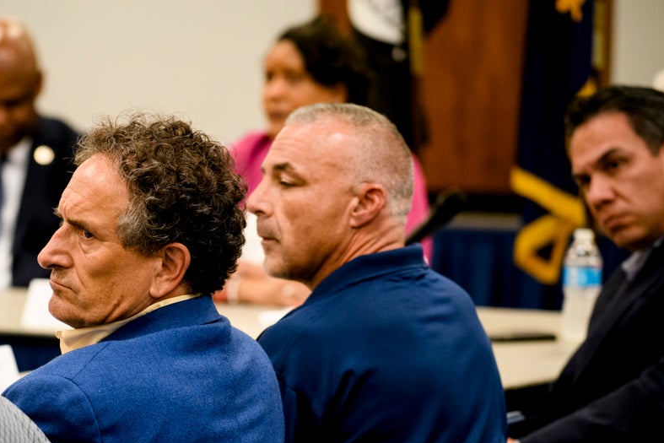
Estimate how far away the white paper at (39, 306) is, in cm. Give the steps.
Edge pixels: (46, 279), (46, 331)
Actual size ≈ 14.2 cm
Apparent size = 331 − 279 = 52 px
Focal length ≈ 2540 px
Depth = focal length × actual size ÷ apparent size = 2540 × 14.2 ÷ 52 = 693.6 cm
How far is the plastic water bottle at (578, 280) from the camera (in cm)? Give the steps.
Edge pixels: (583, 228), (578, 345)
Actual size ≈ 33.6 cm
Apparent size = √((583 − 578)² + (345 − 228)²) = 117 px
Depth = focal length × actual size ÷ apparent size = 2540 × 33.6 ÷ 117 = 729.4 cm
